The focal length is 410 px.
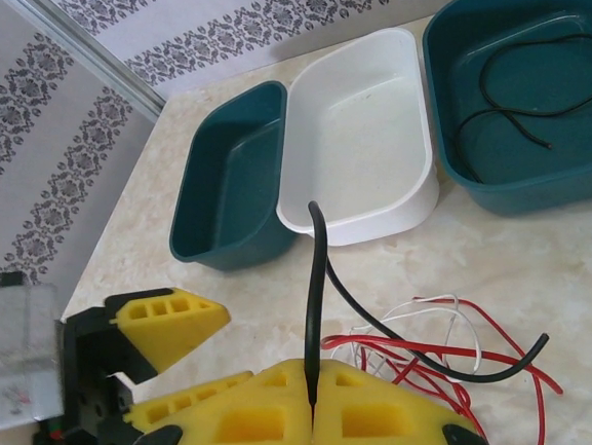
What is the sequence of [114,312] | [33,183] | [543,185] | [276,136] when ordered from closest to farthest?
[114,312]
[543,185]
[276,136]
[33,183]

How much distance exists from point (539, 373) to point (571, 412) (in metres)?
0.030

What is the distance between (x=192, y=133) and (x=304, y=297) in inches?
17.06

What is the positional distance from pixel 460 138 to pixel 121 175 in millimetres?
676

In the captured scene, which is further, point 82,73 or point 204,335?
point 82,73

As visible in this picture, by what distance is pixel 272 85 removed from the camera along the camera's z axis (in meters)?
0.528

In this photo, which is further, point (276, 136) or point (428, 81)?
point (276, 136)

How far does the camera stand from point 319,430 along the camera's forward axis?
6.2 cm

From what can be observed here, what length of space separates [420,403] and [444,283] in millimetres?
302

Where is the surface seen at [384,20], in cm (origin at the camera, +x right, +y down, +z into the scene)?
(12.1, -27.7, 55.2)

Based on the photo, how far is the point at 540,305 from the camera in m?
0.301

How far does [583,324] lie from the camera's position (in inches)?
11.03

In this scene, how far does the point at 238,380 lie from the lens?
209mm

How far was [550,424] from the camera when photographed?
0.264m

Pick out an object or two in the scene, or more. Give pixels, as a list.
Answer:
- black cable [313,288]

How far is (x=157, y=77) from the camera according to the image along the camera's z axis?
31.93 inches

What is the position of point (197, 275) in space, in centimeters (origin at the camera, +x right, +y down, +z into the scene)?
(-13.1, 7.1, 53.8)

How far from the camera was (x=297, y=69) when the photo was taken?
2.096 ft
